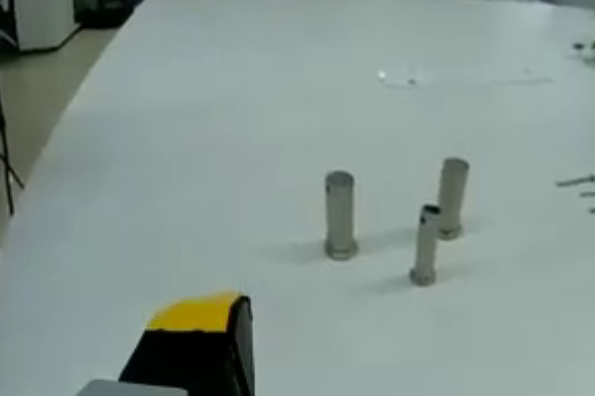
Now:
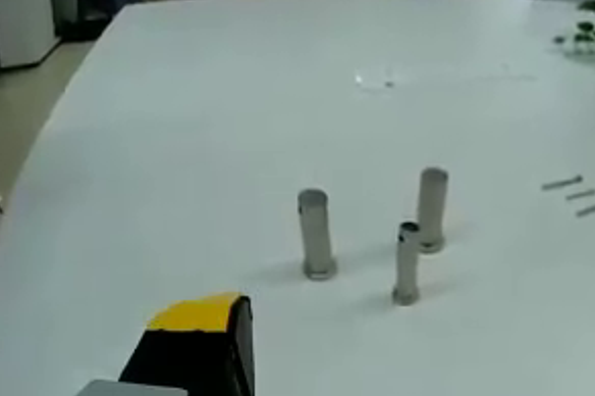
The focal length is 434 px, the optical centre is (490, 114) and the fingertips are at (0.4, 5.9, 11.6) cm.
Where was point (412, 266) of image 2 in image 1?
[431, 250]
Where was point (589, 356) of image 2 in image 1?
out of view
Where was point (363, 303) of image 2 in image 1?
[381, 283]
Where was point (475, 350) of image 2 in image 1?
[488, 332]
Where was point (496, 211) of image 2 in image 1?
[512, 204]
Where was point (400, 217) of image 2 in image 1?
[422, 200]
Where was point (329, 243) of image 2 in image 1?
[351, 224]
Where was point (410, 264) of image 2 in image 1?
[429, 248]
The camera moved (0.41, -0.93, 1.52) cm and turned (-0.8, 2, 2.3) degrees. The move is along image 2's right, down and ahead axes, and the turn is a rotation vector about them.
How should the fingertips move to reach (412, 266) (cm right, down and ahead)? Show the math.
Match in image 1: (431, 250)
Lens distortion: too large to triangulate
Depth by eye: about 25.5 cm
Right of the camera: about -4.9 cm
Down from the camera: about 9.5 cm
Offset = (right, down, depth) - fingertips = (-4.9, 9.5, 25.5) - (0.4, 5.9, 11.6) = (-5.3, 3.6, 13.9) cm
Between the fingers? no
